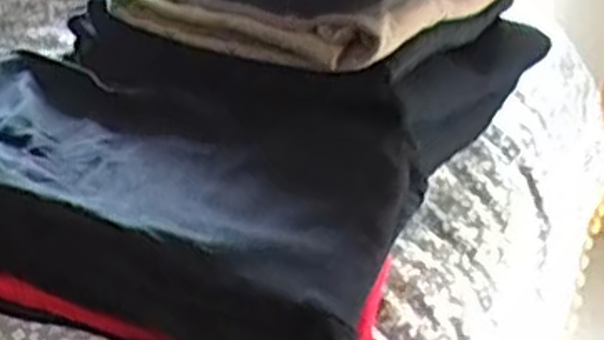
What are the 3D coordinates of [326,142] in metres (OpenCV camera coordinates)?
(0.014, -0.016, 0.567)

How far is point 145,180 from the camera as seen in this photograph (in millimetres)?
551

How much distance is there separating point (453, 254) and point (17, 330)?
0.290m

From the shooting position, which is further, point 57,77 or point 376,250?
point 57,77

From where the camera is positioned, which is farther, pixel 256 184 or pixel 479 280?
pixel 479 280

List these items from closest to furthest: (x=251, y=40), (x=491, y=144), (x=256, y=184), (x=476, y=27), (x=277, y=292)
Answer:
1. (x=277, y=292)
2. (x=256, y=184)
3. (x=251, y=40)
4. (x=476, y=27)
5. (x=491, y=144)

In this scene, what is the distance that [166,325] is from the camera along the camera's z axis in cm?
48.9

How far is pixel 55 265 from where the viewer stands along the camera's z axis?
0.507 meters

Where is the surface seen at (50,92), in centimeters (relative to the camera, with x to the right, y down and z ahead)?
(-16.4, -5.1, 62.9)

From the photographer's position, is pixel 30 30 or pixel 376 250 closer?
pixel 376 250

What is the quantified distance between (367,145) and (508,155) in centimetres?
25.1

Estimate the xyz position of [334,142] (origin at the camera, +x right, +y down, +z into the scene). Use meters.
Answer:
(0.019, -0.016, 0.570)

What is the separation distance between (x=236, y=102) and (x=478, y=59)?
18.3cm

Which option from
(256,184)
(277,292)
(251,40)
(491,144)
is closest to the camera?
(277,292)

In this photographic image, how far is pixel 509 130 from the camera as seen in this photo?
0.809 m

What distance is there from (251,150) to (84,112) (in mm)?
124

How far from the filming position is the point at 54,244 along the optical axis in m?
0.499

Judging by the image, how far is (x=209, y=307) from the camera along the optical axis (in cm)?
47.9

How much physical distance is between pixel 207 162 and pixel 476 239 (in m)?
0.212

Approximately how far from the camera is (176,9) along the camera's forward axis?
2.125 ft

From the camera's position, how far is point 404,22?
60.2 centimetres

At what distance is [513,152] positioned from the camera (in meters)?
0.794

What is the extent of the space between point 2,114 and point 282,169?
0.172 meters
